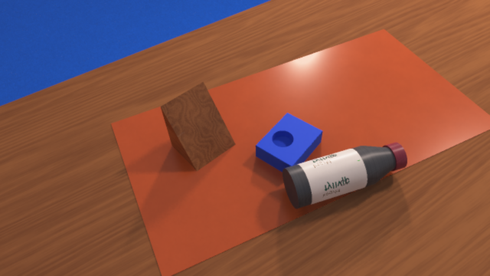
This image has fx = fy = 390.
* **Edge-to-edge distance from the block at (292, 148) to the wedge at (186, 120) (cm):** 3.1 cm
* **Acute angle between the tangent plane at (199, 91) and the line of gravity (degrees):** 37 degrees
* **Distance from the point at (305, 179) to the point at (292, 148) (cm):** 6.3 cm
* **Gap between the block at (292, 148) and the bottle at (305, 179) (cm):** 0.4 cm
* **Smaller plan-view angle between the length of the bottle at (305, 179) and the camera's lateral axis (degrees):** 18 degrees
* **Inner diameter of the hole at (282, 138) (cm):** 2.6 cm
